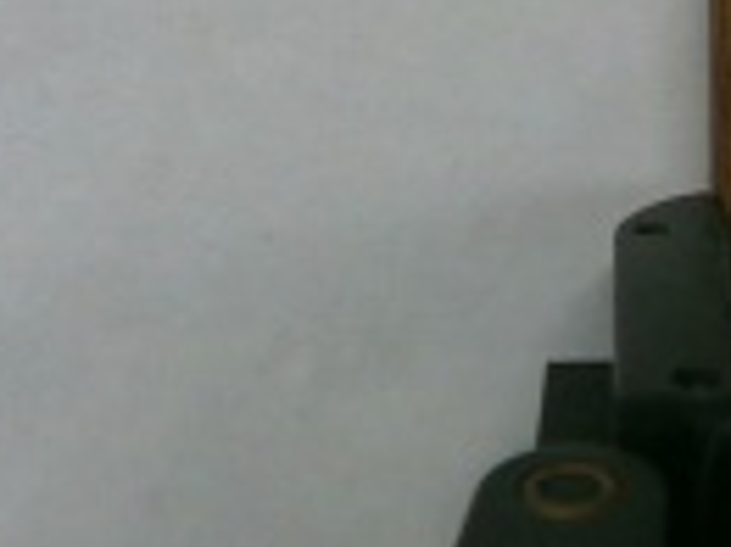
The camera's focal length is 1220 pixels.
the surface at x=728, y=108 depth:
9.5 centimeters
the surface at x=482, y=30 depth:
10.3 centimeters
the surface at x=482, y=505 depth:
6.9 centimeters
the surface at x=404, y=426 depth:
10.6 centimeters
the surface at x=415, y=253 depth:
10.5 centimeters
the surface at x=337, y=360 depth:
10.7 centimeters
